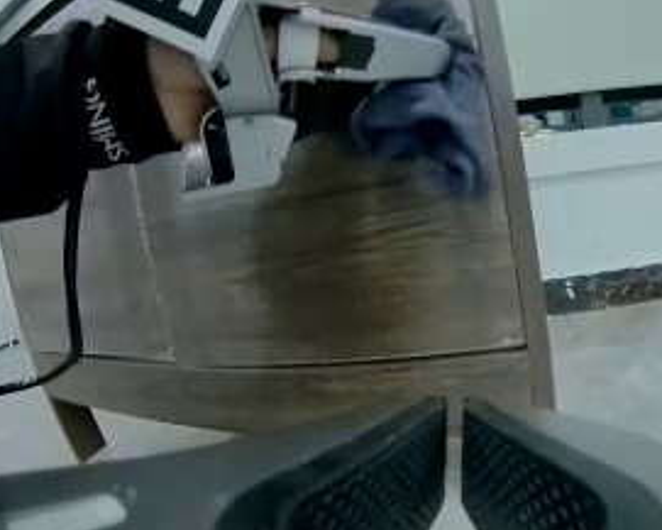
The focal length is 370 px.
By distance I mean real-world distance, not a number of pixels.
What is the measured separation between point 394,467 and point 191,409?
40.6cm

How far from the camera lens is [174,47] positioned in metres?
0.179

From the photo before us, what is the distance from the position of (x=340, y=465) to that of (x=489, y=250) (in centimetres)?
22.0

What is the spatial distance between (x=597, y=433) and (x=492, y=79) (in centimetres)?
24.0

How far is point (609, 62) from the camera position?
65.3cm

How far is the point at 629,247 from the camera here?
0.631 meters

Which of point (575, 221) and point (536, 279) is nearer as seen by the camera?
point (536, 279)

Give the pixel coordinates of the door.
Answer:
(331, 252)

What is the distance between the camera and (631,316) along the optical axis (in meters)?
0.616

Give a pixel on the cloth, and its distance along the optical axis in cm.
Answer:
[421, 106], 20.0 cm

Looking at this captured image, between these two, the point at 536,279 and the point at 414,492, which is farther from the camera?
the point at 536,279

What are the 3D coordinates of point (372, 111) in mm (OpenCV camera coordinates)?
(23, -97, 222)

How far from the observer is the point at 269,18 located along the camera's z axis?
169mm

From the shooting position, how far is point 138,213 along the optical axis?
40.2cm

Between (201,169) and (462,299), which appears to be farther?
(462,299)

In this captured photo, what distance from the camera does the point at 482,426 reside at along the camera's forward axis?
0.090 m

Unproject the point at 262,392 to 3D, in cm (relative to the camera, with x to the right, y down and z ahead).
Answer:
(-7.1, 12.6, 37.9)

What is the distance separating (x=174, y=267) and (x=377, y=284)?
218 millimetres

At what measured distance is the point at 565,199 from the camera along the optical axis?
673mm
